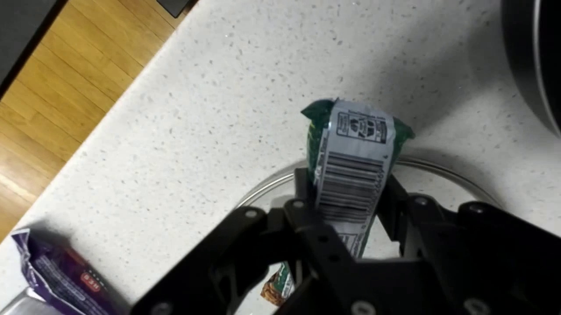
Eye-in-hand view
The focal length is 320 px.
depth to the surface at column 12, row 43	10.2 inches
the surface at column 188, row 232 depth from viewpoint	10.9 inches
sensor-to-surface at column 376, row 103 distance	8.7 inches
farther from lens, the surface at column 102, row 253 or the surface at column 34, row 132	the surface at column 34, row 132
far object the surface at column 358, row 111 vs the surface at column 145, row 89	the surface at column 145, row 89
spatial distance the surface at column 376, row 103 to the surface at column 358, row 111	3.6 inches
